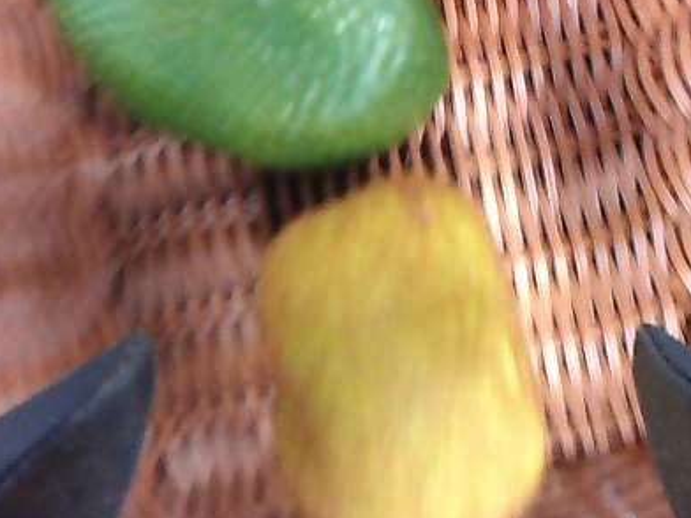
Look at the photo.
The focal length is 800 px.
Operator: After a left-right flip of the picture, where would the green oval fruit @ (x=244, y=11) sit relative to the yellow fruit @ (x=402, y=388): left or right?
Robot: right
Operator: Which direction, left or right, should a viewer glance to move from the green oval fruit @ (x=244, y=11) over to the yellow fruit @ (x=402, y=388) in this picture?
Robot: right
